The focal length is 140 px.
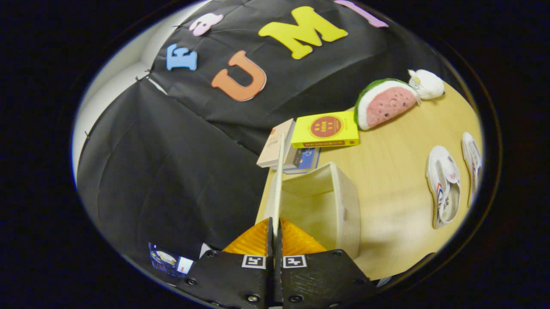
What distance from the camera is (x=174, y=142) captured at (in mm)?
735

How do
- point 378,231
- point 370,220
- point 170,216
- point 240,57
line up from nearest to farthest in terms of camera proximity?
point 378,231
point 370,220
point 240,57
point 170,216

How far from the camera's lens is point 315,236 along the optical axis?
0.344m

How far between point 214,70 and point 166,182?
85.6 centimetres

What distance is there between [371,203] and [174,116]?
3.915ft

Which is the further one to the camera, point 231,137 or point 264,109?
point 231,137

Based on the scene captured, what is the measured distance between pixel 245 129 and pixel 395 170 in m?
0.877

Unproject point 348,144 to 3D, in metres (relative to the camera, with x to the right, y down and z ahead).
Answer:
(0.253, -0.051, 0.458)

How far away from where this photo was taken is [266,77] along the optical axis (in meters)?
0.598

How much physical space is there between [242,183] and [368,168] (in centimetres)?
86.0

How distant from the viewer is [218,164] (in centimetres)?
91.1

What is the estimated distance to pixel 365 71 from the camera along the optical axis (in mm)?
434

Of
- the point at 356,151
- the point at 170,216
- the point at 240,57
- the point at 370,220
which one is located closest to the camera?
the point at 370,220

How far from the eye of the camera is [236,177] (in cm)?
97.7

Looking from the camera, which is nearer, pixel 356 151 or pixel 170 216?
pixel 356 151

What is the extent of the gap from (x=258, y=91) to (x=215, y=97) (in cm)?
29.2

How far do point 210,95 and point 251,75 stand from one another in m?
0.314

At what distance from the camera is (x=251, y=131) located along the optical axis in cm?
91.2

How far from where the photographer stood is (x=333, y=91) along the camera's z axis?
583 mm

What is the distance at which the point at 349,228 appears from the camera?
0.678 ft

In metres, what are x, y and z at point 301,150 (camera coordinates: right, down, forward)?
(0.094, -0.028, 0.582)

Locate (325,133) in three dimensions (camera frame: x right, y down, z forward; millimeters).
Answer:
(174, -98, 488)

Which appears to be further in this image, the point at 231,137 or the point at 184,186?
the point at 231,137
